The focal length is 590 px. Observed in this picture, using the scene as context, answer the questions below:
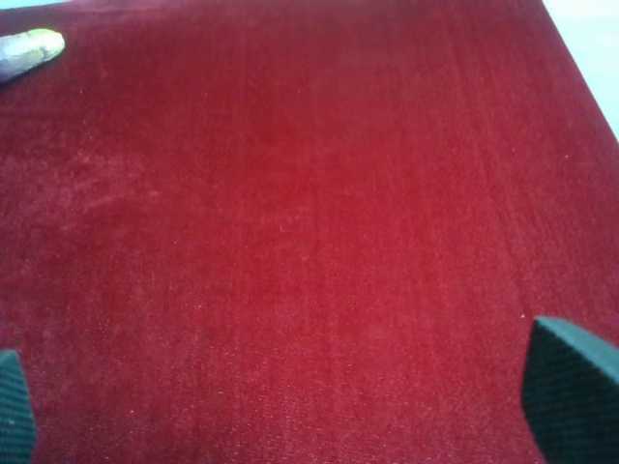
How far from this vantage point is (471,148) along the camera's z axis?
484 mm

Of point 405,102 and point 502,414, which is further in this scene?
point 405,102

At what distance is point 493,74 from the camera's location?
1.749ft

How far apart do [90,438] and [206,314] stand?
3.99 inches

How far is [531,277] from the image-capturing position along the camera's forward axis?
16.35 inches

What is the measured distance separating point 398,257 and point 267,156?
0.459ft

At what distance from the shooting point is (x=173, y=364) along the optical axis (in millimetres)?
382

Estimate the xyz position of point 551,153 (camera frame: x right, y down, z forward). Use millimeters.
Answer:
(190, -73, 481)

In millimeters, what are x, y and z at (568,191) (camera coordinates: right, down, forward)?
(194, -40, 458)

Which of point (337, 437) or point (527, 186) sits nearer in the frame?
point (337, 437)

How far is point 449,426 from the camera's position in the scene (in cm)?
35.7

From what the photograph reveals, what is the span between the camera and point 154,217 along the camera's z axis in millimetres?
448

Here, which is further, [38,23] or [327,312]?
[38,23]

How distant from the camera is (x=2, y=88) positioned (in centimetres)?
52.6

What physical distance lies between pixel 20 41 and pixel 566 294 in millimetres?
491

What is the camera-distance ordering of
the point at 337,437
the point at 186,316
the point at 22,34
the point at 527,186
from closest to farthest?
the point at 337,437, the point at 186,316, the point at 527,186, the point at 22,34

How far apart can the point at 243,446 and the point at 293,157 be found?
0.757 ft

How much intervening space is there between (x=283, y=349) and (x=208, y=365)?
49 mm

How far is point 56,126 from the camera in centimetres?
50.2

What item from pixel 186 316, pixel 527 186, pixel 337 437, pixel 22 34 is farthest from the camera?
pixel 22 34

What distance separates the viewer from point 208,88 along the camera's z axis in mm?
527

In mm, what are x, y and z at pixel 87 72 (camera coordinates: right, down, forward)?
(-205, -155, 540)

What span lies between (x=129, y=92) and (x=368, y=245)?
0.259 metres
